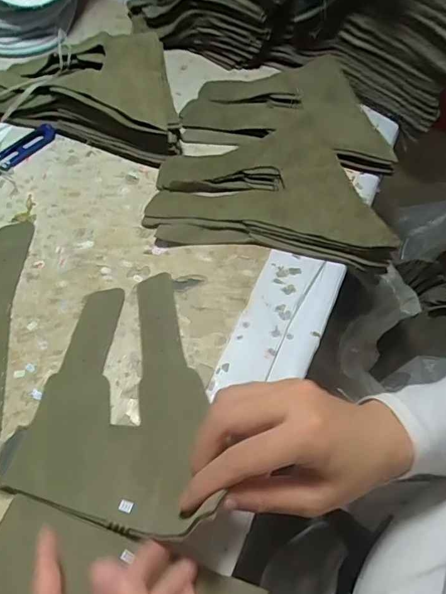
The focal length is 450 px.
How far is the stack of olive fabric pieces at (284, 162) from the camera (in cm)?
44.5
